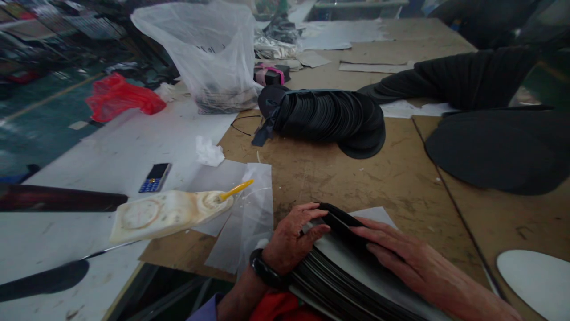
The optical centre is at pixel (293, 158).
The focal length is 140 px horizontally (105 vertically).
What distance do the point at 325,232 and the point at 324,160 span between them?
283 millimetres

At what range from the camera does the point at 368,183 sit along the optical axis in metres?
0.405

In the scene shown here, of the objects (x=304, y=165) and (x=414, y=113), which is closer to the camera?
(x=304, y=165)

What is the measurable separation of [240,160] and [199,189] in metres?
0.168

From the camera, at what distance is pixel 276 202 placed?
15.28 inches

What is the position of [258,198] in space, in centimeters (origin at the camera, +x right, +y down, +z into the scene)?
(-9.9, 14.9, 39.3)

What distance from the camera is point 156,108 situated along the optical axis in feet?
2.121

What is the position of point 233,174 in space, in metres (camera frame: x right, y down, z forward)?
(-0.191, 0.066, 0.445)

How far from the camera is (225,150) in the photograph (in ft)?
1.647

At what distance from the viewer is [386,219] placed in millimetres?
349

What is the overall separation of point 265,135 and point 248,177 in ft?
0.705

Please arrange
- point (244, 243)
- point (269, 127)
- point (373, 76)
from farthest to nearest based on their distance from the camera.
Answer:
point (373, 76), point (269, 127), point (244, 243)

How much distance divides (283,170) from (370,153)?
0.960 ft

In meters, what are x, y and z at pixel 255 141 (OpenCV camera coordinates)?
(-0.139, -0.083, 0.509)

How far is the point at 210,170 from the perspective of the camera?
1.518 feet

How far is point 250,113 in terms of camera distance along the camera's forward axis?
0.606 m

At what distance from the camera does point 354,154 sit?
1.496 feet

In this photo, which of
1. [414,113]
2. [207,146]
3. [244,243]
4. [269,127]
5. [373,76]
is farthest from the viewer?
[373,76]

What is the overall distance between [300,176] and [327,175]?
0.271ft

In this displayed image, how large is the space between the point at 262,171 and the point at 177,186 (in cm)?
27.9

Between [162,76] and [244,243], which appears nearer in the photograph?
[244,243]

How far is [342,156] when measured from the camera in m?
0.461

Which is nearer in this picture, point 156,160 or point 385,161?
point 385,161
